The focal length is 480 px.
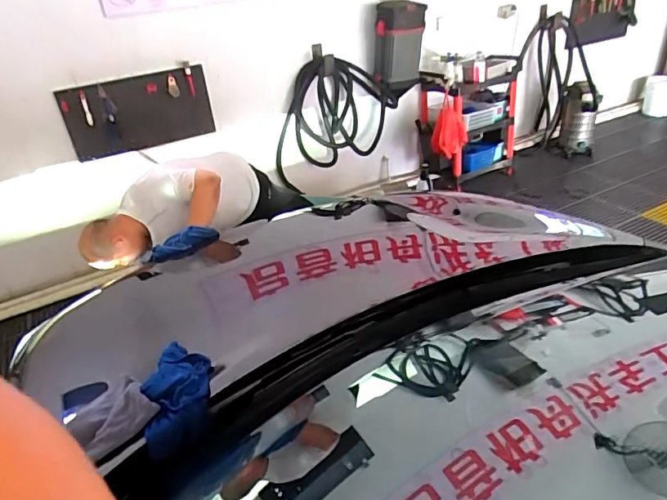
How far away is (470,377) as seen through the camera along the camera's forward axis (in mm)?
1325

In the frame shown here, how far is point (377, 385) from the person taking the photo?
1.480m

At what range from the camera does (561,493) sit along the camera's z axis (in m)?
1.208

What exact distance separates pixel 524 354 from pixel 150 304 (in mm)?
1293

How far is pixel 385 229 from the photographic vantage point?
2.207m

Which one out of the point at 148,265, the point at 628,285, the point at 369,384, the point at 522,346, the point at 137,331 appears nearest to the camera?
the point at 628,285

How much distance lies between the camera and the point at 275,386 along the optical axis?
3.149ft

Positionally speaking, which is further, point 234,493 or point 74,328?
point 74,328

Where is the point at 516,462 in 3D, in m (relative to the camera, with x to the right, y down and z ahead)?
(0.476, 0.556, 1.282)

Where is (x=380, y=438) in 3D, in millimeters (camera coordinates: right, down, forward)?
(134, 544, 1407)

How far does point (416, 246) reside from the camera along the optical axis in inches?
86.68

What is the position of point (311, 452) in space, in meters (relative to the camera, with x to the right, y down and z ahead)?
(-0.061, 0.542, 1.301)

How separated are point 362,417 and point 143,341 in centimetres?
95.7

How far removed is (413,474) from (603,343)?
1.986 feet

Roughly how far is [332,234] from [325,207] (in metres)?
0.152

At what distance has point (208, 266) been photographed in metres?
1.688

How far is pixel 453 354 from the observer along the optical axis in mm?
1335

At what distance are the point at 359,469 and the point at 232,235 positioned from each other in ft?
3.248

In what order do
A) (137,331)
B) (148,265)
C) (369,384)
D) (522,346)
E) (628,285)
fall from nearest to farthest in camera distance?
(628,285), (522,346), (369,384), (148,265), (137,331)

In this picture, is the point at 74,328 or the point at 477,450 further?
the point at 74,328

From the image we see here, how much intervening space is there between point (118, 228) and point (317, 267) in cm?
81.7

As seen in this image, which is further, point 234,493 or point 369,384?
point 369,384

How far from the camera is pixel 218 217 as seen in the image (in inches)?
83.90
